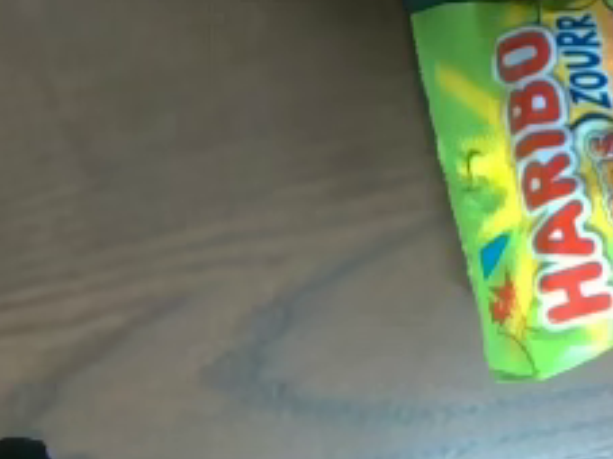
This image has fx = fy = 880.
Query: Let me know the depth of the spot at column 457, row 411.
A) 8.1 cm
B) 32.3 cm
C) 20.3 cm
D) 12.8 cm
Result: B
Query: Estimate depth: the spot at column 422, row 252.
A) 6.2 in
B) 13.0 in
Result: B
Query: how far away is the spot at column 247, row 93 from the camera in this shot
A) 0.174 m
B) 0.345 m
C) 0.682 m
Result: B
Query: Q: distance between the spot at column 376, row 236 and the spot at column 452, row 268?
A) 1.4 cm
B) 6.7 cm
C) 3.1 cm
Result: C
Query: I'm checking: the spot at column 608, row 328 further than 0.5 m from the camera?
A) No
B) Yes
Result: A
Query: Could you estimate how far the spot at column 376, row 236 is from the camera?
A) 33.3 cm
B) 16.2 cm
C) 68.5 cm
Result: A
